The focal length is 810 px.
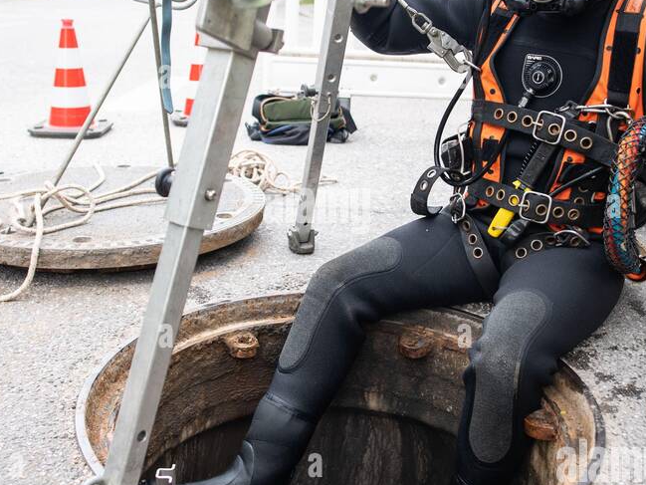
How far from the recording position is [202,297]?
110 inches

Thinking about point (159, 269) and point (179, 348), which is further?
point (179, 348)

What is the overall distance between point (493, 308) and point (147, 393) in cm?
113

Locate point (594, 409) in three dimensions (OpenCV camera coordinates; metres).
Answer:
(0.70, 0.43, 2.09)

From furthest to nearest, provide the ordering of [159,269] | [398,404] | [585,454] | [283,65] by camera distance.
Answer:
[283,65] → [398,404] → [585,454] → [159,269]

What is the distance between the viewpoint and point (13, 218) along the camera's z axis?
309cm

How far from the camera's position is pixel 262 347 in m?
2.80

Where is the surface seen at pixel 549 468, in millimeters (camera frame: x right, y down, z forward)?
(612, 610, 2190)

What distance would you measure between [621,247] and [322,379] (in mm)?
920

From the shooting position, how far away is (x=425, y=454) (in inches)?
116

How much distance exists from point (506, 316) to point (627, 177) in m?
0.50

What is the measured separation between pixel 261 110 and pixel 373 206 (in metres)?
1.81

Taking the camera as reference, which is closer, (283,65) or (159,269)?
(159,269)

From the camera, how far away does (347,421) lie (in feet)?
9.64

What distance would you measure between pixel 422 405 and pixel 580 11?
1.38 meters

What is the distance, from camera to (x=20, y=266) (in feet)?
9.33

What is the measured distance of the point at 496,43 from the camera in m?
2.53

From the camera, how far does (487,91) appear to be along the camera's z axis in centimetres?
253

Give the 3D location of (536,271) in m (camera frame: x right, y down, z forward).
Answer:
(0.61, 0.08, 2.32)

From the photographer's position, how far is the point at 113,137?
5480mm

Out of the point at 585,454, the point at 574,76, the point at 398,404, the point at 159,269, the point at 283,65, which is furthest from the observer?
the point at 283,65

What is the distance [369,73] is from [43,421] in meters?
4.87
